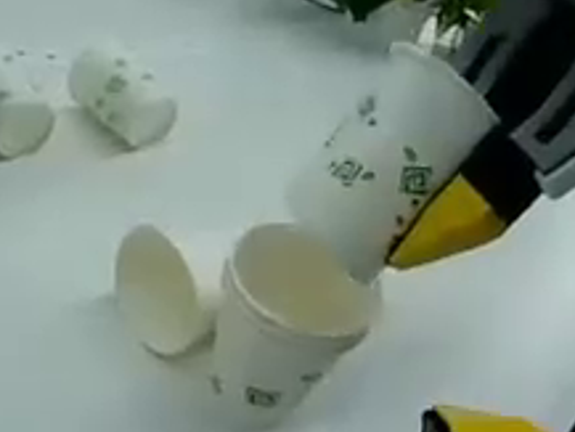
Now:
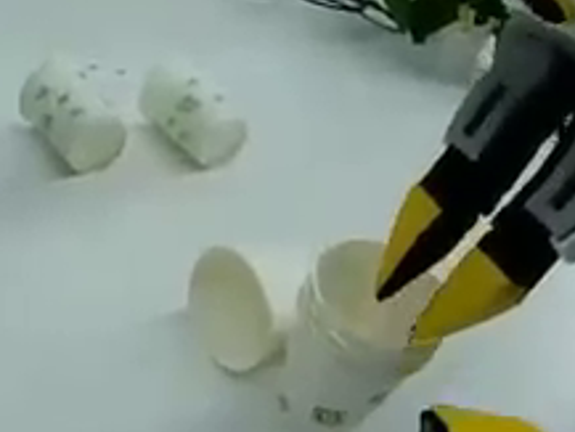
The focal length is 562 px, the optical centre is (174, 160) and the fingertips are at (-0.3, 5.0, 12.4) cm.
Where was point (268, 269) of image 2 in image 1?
[193, 248]
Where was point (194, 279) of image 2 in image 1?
[120, 261]
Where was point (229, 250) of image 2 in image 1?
[153, 229]
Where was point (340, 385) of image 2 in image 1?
[273, 365]
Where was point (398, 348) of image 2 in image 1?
[331, 320]
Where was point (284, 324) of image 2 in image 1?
[211, 303]
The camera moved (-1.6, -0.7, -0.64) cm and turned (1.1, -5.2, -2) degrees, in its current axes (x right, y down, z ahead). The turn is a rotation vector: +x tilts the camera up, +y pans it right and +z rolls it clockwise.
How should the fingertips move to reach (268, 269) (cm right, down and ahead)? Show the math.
Match in image 1: (193, 248)
Lens distortion: too large to triangulate
Depth by eye ≈ 30.0 cm
Right of the camera ≈ 5.2 cm
Down from the camera ≈ 5.9 cm
From the fingertips = (right, down, depth) - fingertips = (5.2, 5.9, 30.0) - (-0.3, 5.0, 12.4) = (5.5, 0.9, 17.6) cm
If I closed now, would that point be between the fingertips? no
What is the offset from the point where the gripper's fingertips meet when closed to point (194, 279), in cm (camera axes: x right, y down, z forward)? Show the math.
Match in image 1: (120, 261)
Lens distortion: small
With the camera's turn undone = (120, 261) rotated by (-1.1, 5.2, 2) degrees = (167, 271)
Shift in x = 167 - 194 = -27 px
Pixels from centre = 167 - 174 = -7 px
Depth = (focal length · move right - pixels from centre · move ahead) / shift = (562 · (-1.6) - (-7) · (-0.64)) / (-27) = (-899.2 - 4.48) / (-27) = -903.68 / (-27) = 33.5 cm
Right of the camera = (x - centre x) · depth / focal length = (194 - 174) · 33.5 / 562 = 1.2 cm
Down from the camera = (y - centre y) · depth / focal length = (279 - 160) · 33.5 / 562 = 7.1 cm
From the fingertips = (right, down, depth) - fingertips = (1.2, 7.1, 33.5) - (-0.3, 5.0, 12.4) = (1.5, 2.1, 21.1) cm
If I closed now, would that point be between the fingertips? no
